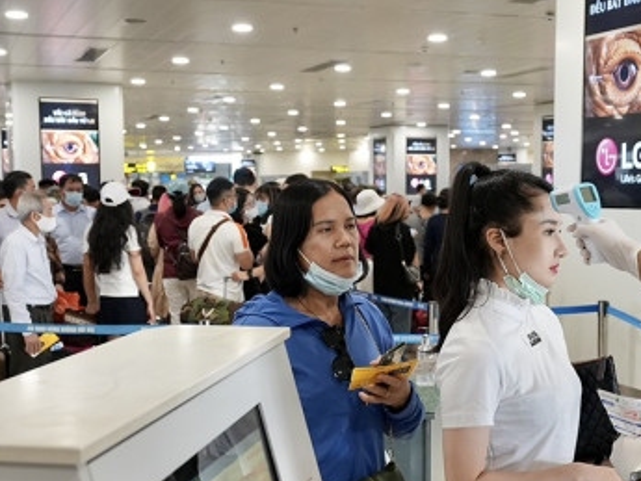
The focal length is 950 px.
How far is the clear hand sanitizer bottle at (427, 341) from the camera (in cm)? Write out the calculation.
Edge pixels: (429, 301), (423, 387)
Real size: about 30.2 cm
Apparent size = sqrt((429 - 423)^2 + (387 - 301)^2) = 86 px
Depth = focal length * real size / apparent size = 950 * 30.2 / 86 = 333.6 cm
